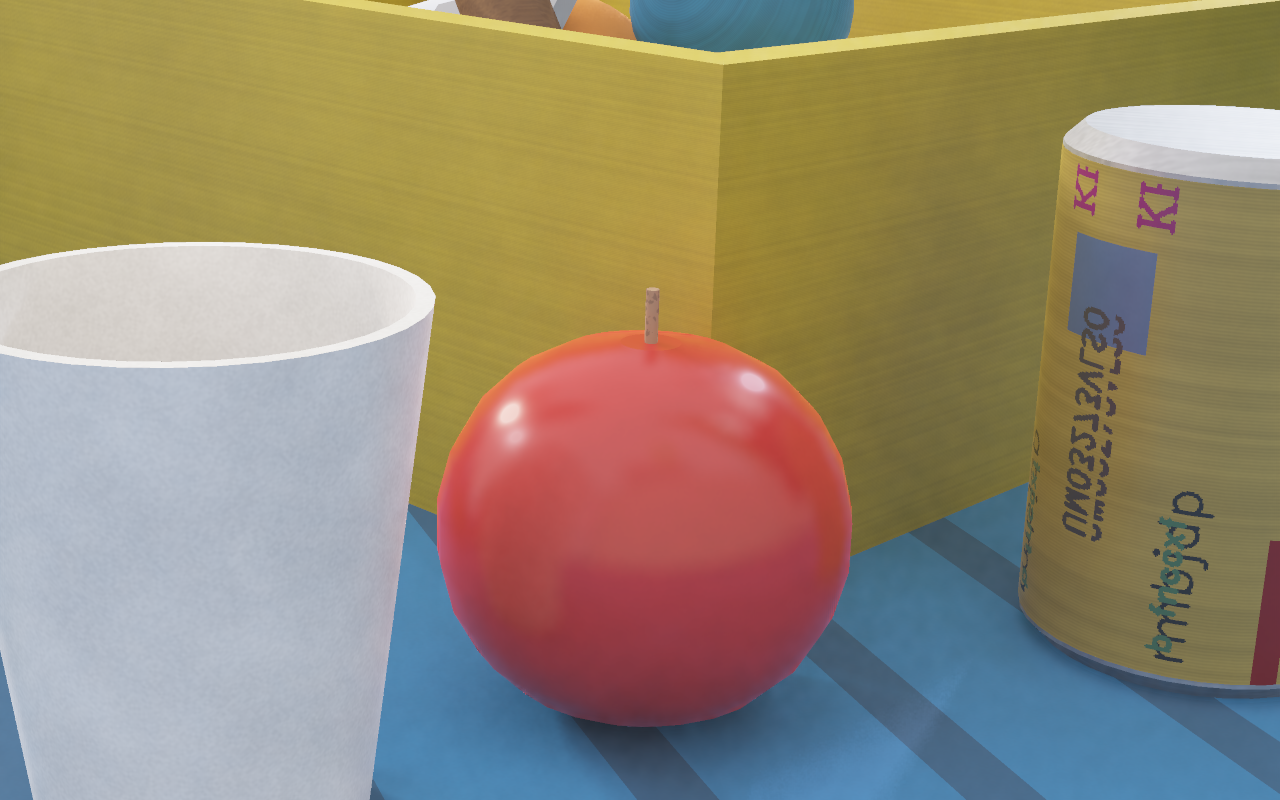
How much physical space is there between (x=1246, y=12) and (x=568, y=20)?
198 mm

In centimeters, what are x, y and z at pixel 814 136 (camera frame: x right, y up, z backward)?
(3.7, 5.6, -40.9)

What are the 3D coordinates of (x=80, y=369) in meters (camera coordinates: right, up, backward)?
(-0.078, 0.004, -0.267)

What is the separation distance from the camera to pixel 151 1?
0.51 meters

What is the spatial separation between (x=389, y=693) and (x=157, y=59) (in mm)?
219

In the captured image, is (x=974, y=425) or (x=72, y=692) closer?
(x=72, y=692)

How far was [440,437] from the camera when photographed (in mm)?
467

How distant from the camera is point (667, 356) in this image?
0.35m

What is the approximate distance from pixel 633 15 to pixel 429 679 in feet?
0.82

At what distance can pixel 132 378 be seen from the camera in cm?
26.7

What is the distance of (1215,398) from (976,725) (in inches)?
3.07

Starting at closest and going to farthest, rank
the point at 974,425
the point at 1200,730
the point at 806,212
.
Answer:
the point at 1200,730, the point at 806,212, the point at 974,425

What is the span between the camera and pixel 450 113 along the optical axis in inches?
17.35

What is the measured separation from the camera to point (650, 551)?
1.084 ft

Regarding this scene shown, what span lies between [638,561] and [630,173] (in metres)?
0.11

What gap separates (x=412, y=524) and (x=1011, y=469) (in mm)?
157

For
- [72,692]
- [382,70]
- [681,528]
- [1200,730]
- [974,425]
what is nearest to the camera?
[72,692]

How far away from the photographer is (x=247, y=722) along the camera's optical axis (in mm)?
294

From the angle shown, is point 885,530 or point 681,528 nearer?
point 681,528

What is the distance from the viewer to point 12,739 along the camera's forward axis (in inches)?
14.04

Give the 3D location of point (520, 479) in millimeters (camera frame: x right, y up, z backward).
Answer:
(-21, -14, -339)

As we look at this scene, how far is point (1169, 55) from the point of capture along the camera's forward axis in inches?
20.22
